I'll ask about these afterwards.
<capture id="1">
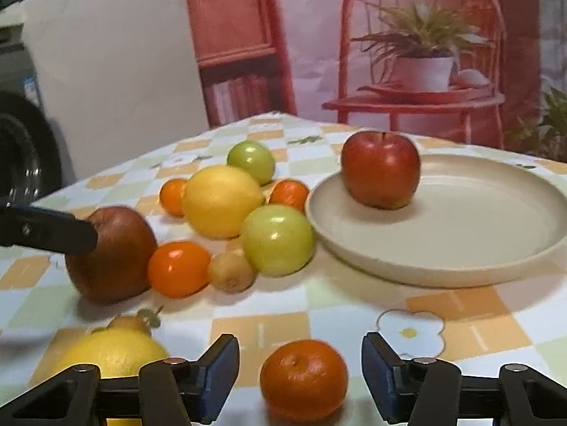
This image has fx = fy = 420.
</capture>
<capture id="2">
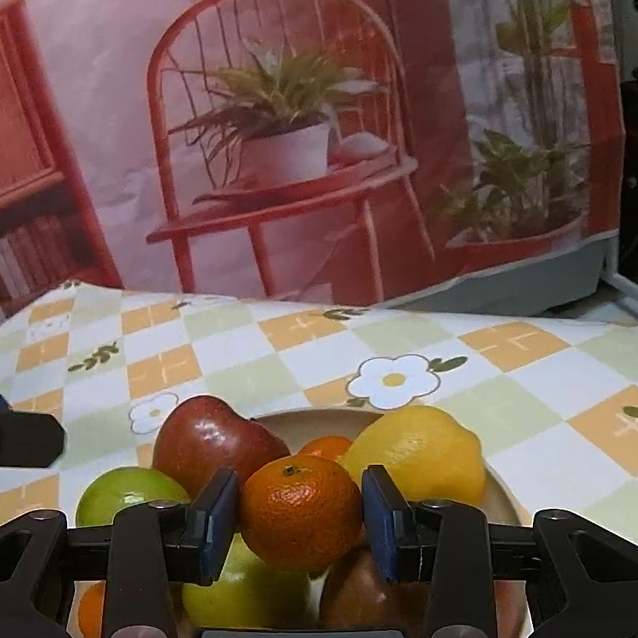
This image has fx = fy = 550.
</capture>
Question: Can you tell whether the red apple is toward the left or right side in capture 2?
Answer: left

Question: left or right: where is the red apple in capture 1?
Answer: right

